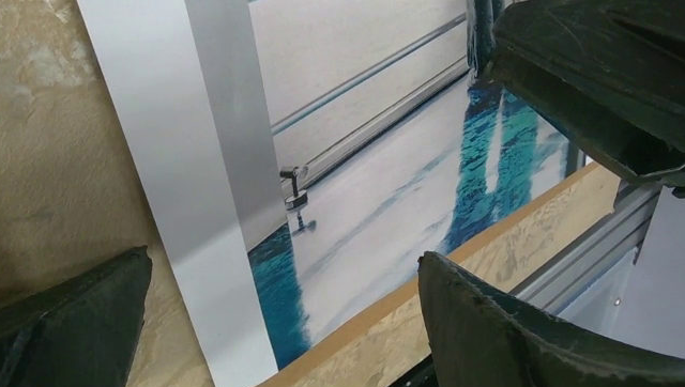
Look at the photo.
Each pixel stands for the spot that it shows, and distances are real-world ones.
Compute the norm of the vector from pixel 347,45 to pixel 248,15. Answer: 4.0 cm
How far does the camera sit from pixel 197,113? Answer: 13.8 cm
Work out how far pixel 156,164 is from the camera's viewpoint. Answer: 13.5 cm
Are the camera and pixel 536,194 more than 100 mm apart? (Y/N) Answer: Y
